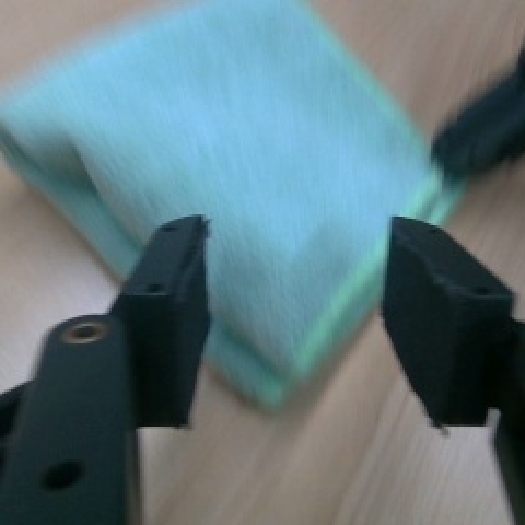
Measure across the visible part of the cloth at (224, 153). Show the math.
True size ≈ 12.9 cm
Opposite edges: (108, 31), (373, 308)
Size in pixels = √((373 - 108)² + (308 - 31)²) = 383 px
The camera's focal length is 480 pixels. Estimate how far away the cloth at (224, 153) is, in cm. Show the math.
Depth = focal length × true size / size in pixels = 480 × 12.9 / 383 = 16.2 cm
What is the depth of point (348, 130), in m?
0.18
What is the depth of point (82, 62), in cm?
15.2
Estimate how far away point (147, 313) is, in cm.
7.5
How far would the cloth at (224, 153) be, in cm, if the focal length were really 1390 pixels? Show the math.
Depth = focal length × true size / size in pixels = 1390 × 12.9 / 383 = 46.8 cm
